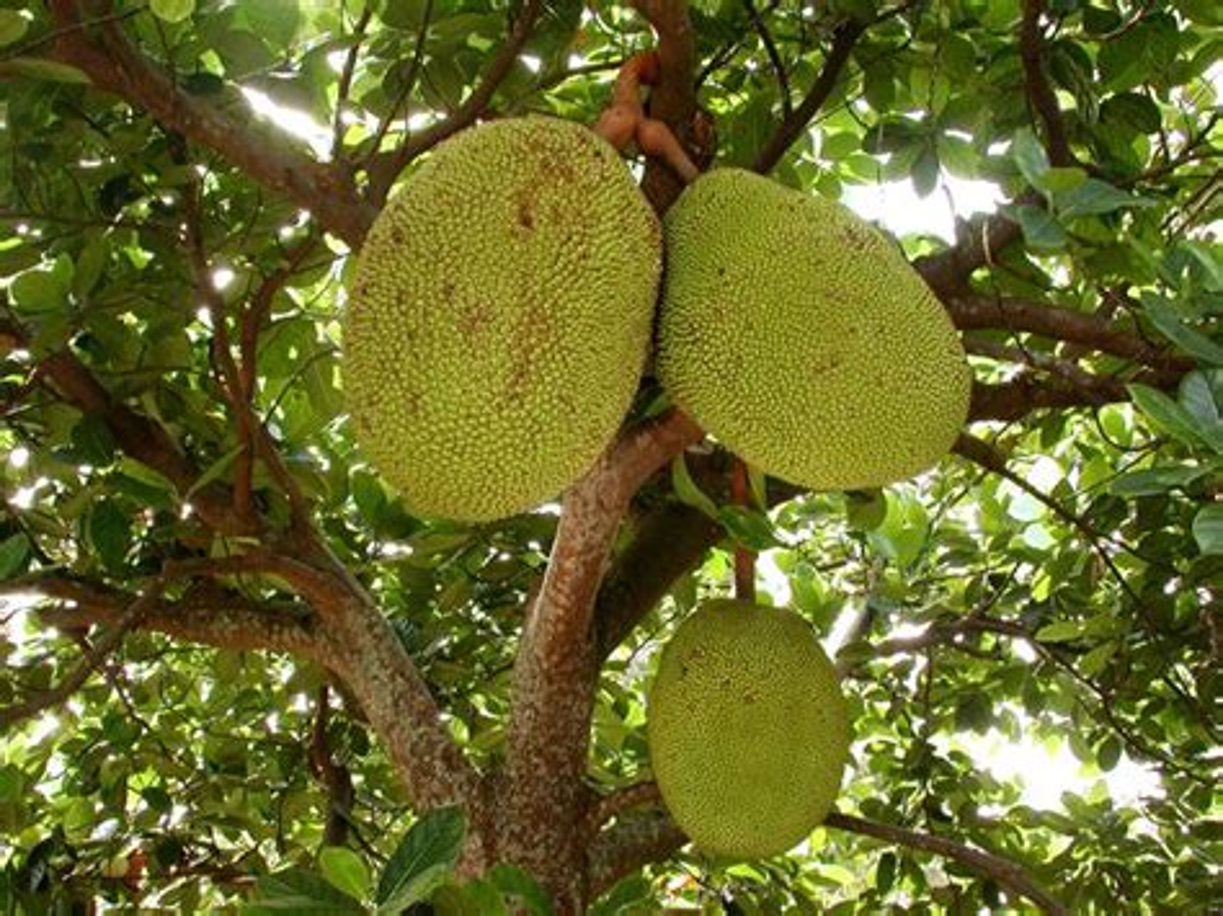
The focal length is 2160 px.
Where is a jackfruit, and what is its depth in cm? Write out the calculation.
Location: (501, 318)
Endpoints: (434, 514), (563, 122)
Apparent span = √((563 - 434)² + (514 - 122)²) = 413 px
True span ≈ 45.1 cm
Distance = focal length × true span / apparent span = 2160 × 45.1 / 413 = 235.9 cm
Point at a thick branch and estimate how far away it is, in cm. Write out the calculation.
Location: (571, 643)
Endpoints: (519, 845), (633, 432)
Apparent span = √((633 - 519)² + (845 - 432)²) = 428 px
True span ≈ 54.4 cm
Distance = focal length × true span / apparent span = 2160 × 54.4 / 428 = 274.5 cm
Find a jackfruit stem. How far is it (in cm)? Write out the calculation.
Location: (739, 548)
Endpoints: (739, 460), (746, 599)
Apparent span = √((746 - 739)² + (599 - 460)²) = 139 px
True span ≈ 20.1 cm
Distance = focal length × true span / apparent span = 2160 × 20.1 / 139 = 312.3 cm
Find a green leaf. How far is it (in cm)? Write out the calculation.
Location: (1095, 199)
Endpoints: (1053, 202), (1154, 202)
Apparent span = 1154 - 1053 = 101 px
True span ≈ 10.2 cm
Distance = focal length × true span / apparent span = 2160 × 10.2 / 101 = 218.1 cm
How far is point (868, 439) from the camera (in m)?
2.445
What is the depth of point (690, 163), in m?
2.663
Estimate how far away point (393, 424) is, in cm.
233.6
